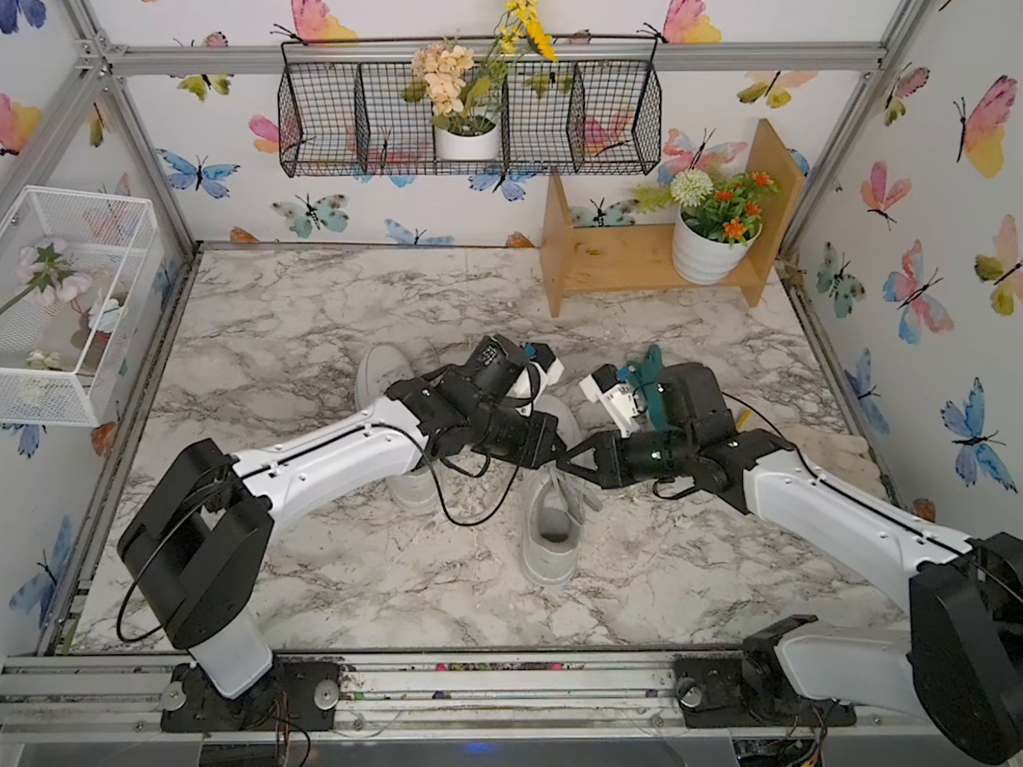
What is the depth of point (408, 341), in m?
1.091
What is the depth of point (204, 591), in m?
0.437
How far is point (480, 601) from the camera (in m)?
0.827
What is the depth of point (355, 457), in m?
0.541
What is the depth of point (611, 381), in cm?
78.2
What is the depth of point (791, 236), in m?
1.229
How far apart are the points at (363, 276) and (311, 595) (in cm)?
56.9
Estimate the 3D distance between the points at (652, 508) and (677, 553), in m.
0.066
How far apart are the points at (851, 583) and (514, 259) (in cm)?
73.0
